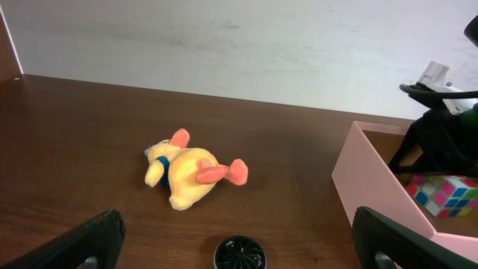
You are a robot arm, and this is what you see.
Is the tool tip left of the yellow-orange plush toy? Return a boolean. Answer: False
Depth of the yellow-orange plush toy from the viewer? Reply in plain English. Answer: Looks like 0.295 m.
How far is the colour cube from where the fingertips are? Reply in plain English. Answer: 0.367 m away.
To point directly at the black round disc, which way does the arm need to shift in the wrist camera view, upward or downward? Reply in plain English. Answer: Should be down.
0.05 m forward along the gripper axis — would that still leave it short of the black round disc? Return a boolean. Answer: True
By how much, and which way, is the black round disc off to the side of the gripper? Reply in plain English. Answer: Just about 0.003 m to the right.
